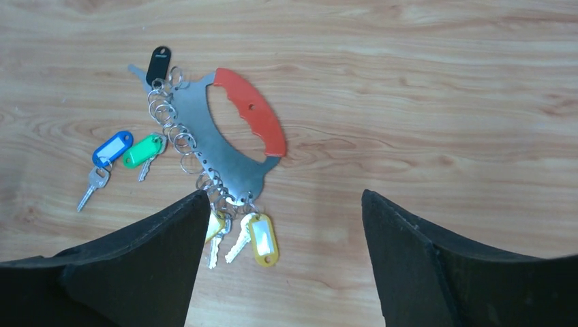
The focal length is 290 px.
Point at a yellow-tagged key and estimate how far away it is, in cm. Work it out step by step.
Location: (264, 241)
Edge pixels: (256, 214), (270, 266)
Size in pixels = √((270 − 256)² + (266 − 214)²) = 54 px
True size ≈ 5.0 cm
Distance = focal length × true size / size in pixels = 290 × 5.0 / 54 = 26.9 cm
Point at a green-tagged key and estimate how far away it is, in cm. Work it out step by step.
Location: (147, 149)
Edge pixels: (132, 168), (157, 133)
Size in pixels = √((157 − 132)² + (168 − 133)²) = 43 px
True size ≈ 4.6 cm
Distance = focal length × true size / size in pixels = 290 × 4.6 / 43 = 31.0 cm
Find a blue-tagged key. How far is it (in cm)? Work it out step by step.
Location: (111, 150)
Edge pixels: (94, 163), (131, 134)
Size in pixels = √((131 − 94)² + (163 − 134)²) = 47 px
True size ≈ 5.0 cm
Distance = focal length × true size / size in pixels = 290 × 5.0 / 47 = 30.9 cm
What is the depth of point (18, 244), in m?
0.32
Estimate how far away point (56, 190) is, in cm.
32.0
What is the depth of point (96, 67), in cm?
33.9
